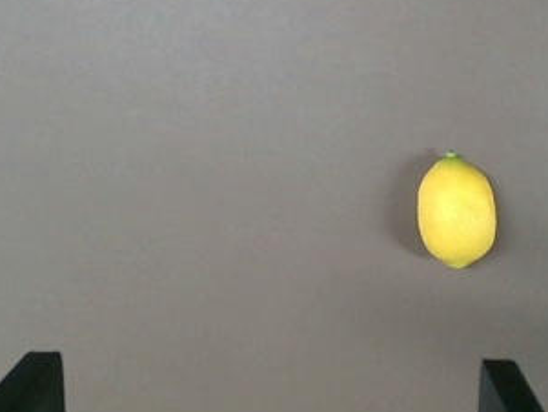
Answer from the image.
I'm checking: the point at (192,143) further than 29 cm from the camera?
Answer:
yes
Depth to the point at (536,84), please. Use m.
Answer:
about 0.586 m
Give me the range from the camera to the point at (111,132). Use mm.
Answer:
about 636 mm
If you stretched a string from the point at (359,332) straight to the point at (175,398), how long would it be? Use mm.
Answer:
about 176 mm
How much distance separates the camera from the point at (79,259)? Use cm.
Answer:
about 65.5 cm
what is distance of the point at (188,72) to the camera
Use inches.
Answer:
about 24.4 in
